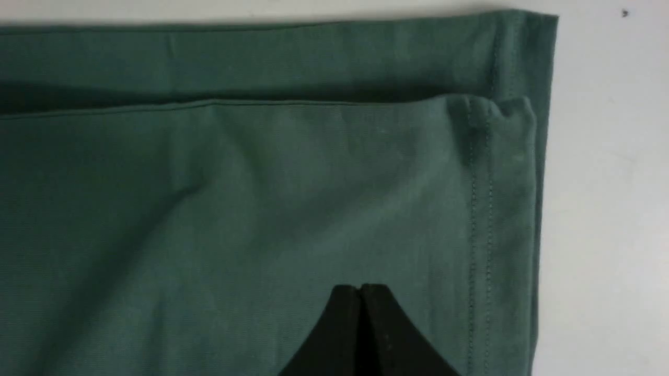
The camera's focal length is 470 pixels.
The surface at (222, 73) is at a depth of twenty centimetres.
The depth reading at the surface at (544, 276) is nineteen centimetres.
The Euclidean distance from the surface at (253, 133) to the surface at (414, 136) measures seven centimetres.
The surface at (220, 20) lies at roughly twenty centimetres from the camera.
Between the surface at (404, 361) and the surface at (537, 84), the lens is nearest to the surface at (404, 361).
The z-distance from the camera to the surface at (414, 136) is nineteen centimetres.
